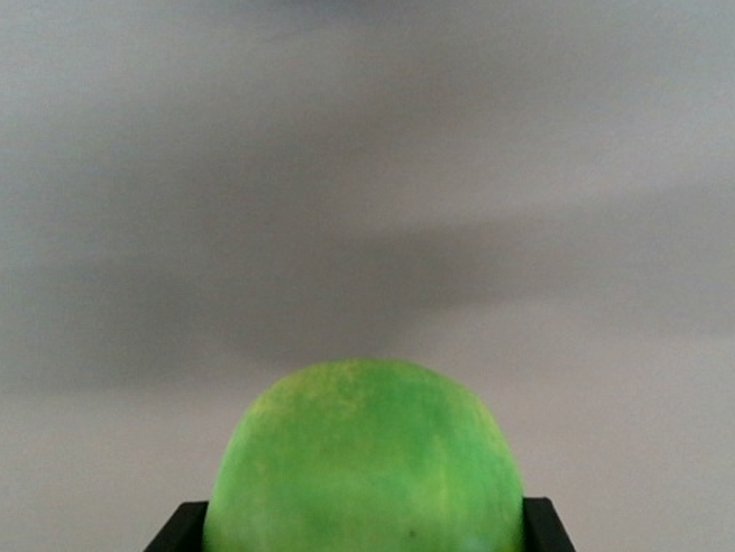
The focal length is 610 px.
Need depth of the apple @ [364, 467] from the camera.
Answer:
approximately 12.5 centimetres
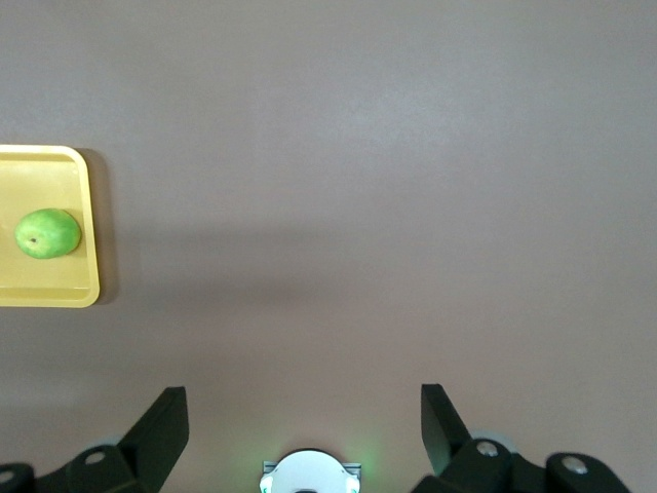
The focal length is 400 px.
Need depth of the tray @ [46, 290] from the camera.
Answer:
approximately 68.7 centimetres
